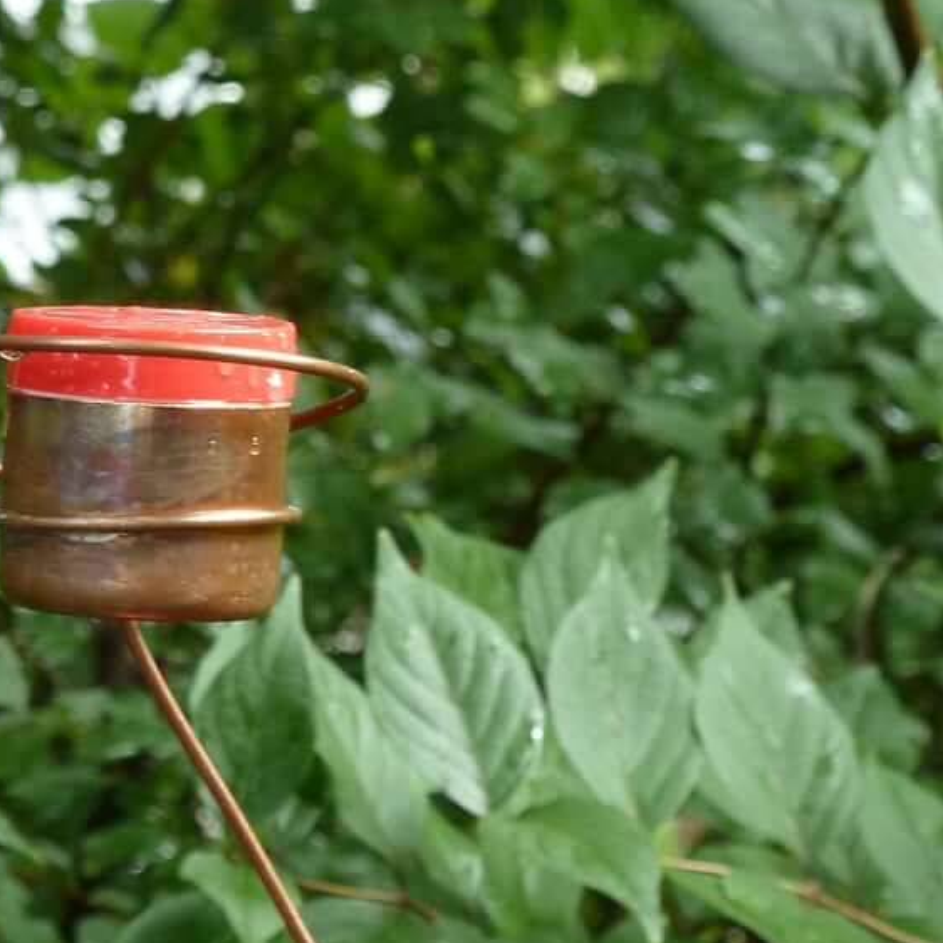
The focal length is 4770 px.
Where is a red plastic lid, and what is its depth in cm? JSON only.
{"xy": [153, 369], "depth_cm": 57.3}
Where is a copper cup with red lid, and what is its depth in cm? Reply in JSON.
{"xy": [146, 462], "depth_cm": 57.1}
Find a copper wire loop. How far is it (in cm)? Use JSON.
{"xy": [173, 348], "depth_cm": 56.5}
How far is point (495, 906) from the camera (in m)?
0.773
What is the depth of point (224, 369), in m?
0.575
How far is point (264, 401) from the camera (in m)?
0.581
